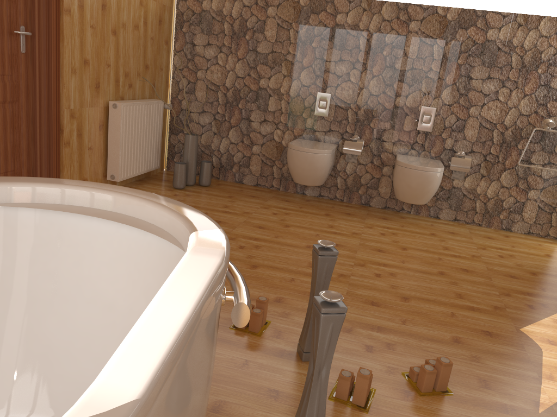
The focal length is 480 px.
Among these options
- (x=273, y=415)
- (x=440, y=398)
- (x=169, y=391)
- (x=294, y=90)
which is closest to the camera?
(x=169, y=391)

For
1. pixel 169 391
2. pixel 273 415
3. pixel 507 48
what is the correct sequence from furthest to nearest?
pixel 507 48, pixel 273 415, pixel 169 391

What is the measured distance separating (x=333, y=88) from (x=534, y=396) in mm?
2936

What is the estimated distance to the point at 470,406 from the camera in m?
1.72

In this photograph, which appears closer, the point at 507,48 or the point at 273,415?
the point at 273,415

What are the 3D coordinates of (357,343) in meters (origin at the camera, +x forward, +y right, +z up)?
(2.04, 0.33, -0.57)

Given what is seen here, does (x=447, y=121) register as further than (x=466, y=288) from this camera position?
Yes

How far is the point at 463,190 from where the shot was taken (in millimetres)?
4083

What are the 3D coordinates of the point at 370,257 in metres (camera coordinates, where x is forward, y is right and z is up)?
(3.08, 0.59, -0.31)

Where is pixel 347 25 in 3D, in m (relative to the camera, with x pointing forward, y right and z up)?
(3.99, 0.57, 1.52)

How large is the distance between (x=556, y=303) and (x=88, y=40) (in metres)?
3.34

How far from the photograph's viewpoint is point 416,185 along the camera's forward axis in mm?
3707

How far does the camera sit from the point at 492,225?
4096 millimetres

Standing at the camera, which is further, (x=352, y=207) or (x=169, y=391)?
(x=352, y=207)

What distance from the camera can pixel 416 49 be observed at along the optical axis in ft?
12.8

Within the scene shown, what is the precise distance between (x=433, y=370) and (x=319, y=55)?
3023 millimetres

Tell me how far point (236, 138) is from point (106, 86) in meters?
1.29

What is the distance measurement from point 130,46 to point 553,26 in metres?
3.23

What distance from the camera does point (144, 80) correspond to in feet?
13.3

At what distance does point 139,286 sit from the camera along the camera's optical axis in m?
1.30

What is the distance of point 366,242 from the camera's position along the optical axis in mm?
3343

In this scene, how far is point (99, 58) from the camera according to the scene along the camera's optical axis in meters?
3.40

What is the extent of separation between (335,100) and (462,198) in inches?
53.9
